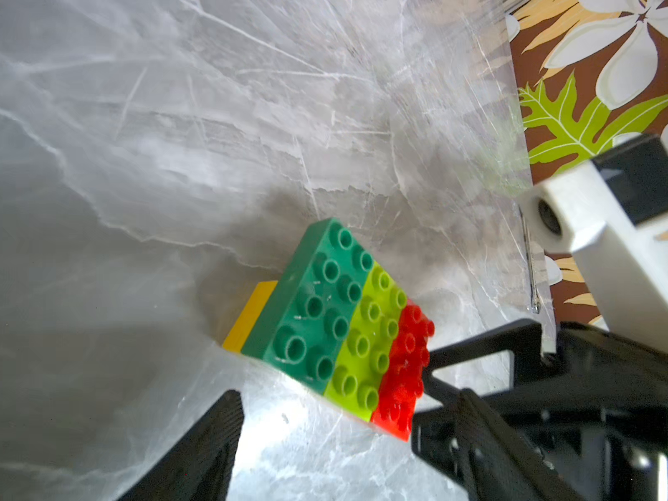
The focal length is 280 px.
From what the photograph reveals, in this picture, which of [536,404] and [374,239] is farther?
[374,239]

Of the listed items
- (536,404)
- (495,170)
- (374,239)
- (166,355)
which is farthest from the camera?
(495,170)

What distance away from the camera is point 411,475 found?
20.3cm

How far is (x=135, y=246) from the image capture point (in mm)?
111

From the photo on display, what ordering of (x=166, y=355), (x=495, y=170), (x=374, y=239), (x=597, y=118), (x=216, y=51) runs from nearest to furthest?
1. (x=166, y=355)
2. (x=216, y=51)
3. (x=374, y=239)
4. (x=495, y=170)
5. (x=597, y=118)

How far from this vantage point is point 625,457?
0.08 meters

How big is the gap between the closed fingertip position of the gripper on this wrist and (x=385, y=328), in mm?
48

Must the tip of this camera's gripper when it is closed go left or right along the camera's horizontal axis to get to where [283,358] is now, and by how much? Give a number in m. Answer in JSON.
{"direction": "left", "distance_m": 0.023}

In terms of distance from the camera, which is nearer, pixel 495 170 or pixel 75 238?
pixel 75 238

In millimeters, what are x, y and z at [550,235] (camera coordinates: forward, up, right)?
(126, 6, 101)

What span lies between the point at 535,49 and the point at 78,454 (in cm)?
83.5

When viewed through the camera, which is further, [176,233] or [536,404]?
[176,233]

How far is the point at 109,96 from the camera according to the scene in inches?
4.38

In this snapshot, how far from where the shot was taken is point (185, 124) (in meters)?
0.13

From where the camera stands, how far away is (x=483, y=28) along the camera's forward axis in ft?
1.46

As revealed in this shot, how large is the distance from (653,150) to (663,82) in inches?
23.29

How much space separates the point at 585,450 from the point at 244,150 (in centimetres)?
18.1

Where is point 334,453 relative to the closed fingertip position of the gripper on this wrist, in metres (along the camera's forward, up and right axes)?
(0.065, -0.058, -0.004)

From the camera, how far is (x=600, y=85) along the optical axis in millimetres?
497

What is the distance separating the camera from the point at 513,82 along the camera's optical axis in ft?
1.75

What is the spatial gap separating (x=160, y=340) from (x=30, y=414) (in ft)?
0.12

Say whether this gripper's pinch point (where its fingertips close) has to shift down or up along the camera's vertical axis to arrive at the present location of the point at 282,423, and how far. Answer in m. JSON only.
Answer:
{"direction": "down", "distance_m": 0.031}

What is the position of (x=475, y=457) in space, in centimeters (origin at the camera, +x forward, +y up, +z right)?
(8.2, -5.7, 4.2)

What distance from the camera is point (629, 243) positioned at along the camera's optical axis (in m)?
0.10

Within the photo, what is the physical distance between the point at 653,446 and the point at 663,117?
64.3cm

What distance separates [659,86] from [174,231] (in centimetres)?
73.8

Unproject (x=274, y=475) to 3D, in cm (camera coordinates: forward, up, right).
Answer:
(13.7, -10.1, -2.8)
